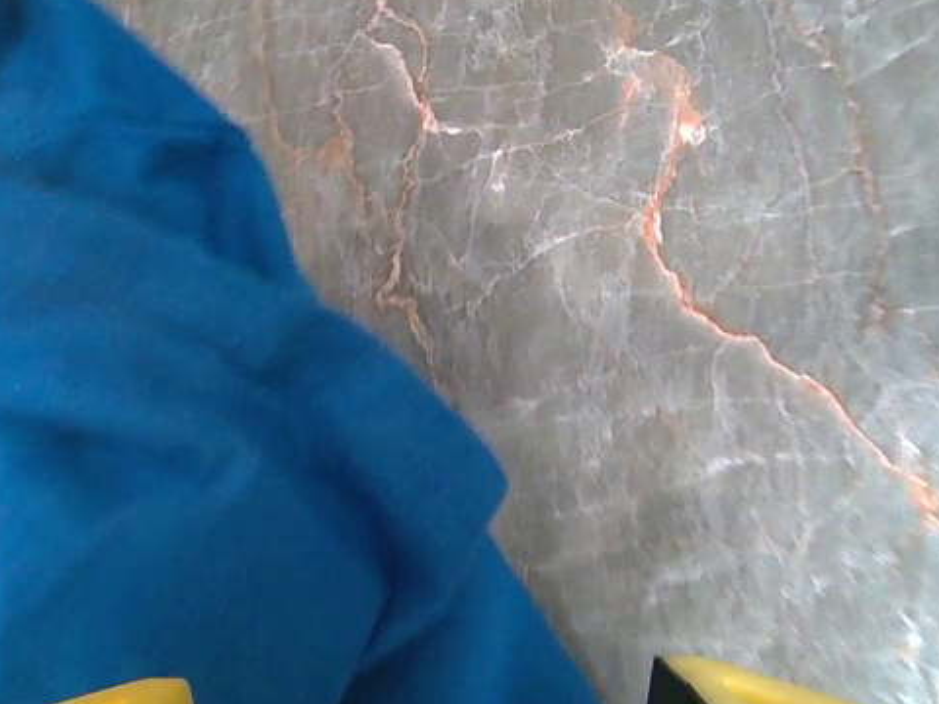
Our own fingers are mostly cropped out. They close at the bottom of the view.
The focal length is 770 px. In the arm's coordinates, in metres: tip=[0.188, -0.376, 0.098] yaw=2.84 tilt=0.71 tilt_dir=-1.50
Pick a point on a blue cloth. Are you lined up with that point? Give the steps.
Blue cloth: pixel (98, 454)
Spot straight below the gripper: (516, 647)
Error right in the picture ≈ -0.059 m
Error up in the picture ≈ 0.035 m
Picture right, in the arm's axes = (cos(yaw), sin(yaw)) = (cos(2.84), sin(2.84)) = (-0.955, 0.297)
Picture up, in the arm's axes = (-sin(yaw), cos(yaw)) = (-0.297, -0.955)
Move = error right × picture right + error up × picture up = -0.059 × (-0.955, 0.297) + 0.035 × (-0.297, -0.955) = (0.046, -0.051) m
New position = tip + move = (0.188, -0.376) + (0.046, -0.051) = (0.234, -0.427) m
Distance to move = √(0.046² + (-0.051)²) = 0.069 m
Lined up (within 0.02 m)? 0.069 ≥ 0.02, so no
